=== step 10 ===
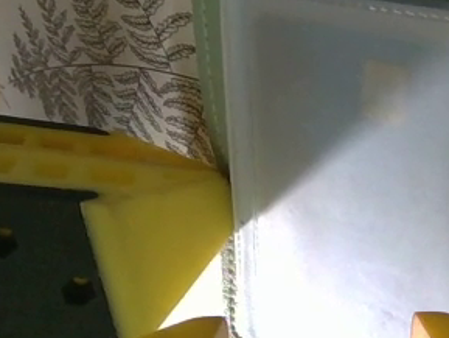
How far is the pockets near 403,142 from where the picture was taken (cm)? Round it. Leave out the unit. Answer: 11
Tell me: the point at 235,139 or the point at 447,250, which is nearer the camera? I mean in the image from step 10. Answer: point at 447,250
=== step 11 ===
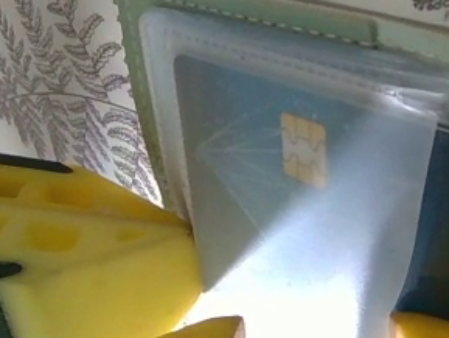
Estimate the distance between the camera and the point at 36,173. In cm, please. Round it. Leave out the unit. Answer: 14
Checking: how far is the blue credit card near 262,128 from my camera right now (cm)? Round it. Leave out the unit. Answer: 10
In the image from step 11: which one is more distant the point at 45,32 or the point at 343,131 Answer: point at 45,32
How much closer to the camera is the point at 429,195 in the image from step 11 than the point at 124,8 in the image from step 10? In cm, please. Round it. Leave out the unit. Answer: 8
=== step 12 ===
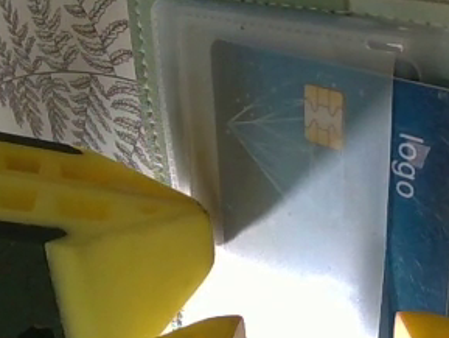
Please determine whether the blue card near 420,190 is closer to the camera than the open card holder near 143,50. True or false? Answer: true
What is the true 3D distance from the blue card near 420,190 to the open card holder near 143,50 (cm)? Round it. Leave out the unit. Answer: 8
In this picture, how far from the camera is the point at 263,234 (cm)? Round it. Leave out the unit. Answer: 14
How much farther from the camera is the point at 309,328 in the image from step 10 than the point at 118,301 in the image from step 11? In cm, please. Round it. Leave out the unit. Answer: 4
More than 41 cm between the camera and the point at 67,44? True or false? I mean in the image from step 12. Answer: false
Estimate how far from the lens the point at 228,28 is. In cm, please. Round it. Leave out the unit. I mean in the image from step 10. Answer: 13
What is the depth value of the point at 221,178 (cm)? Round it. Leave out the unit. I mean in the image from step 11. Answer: 11
